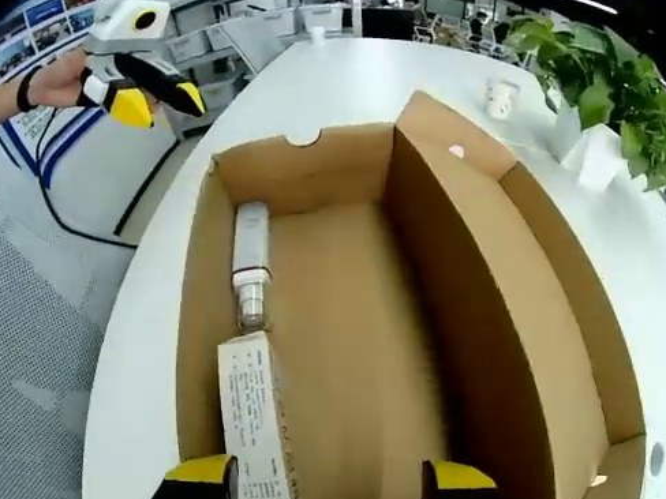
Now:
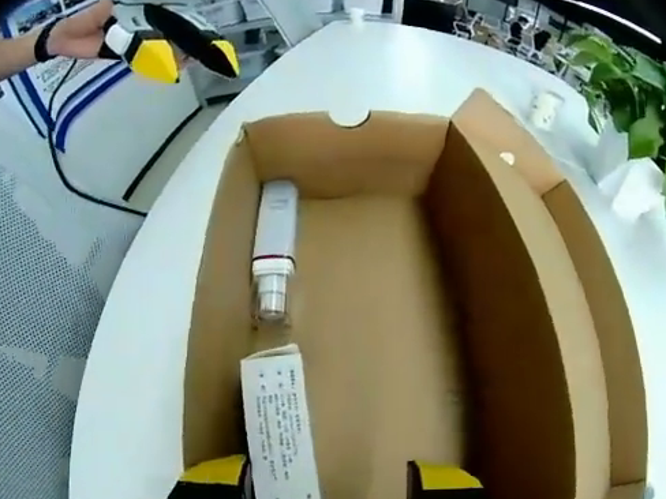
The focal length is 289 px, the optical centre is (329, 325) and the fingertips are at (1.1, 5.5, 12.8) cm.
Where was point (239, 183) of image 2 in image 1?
[214, 209]
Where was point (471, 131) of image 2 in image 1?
[415, 132]
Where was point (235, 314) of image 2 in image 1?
[220, 321]
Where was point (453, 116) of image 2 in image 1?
[397, 121]
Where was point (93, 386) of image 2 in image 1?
[99, 416]
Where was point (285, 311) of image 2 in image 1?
[264, 315]
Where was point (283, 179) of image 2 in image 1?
[254, 200]
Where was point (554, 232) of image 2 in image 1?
[514, 214]
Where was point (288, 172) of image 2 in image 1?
[258, 193]
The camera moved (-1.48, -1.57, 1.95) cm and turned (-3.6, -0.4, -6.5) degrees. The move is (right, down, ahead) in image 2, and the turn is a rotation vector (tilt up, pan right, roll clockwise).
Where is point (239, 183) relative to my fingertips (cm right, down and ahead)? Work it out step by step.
Match in image 1: (214, 209)
Lens distortion: too large to triangulate
Depth by eye: about 16.4 cm
Right of the camera: about -5.8 cm
Down from the camera: about -9.2 cm
From the fingertips = (right, down, depth) - fingertips = (-5.8, -9.2, 16.4) - (1.1, 5.5, 12.8) = (-6.9, -14.7, 3.6) cm
If I closed now, would that point be between the fingertips? no
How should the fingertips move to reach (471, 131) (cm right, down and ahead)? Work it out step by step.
Match in image 1: (415, 132)
Lens distortion: too large to triangulate
Depth by eye: about 16.5 cm
Right of the camera: about 10.9 cm
Down from the camera: about -15.0 cm
From the fingertips = (right, down, depth) - fingertips = (10.9, -15.0, 16.5) - (1.1, 5.5, 12.8) = (9.8, -20.5, 3.7) cm
If I closed now, would that point be between the fingertips? no
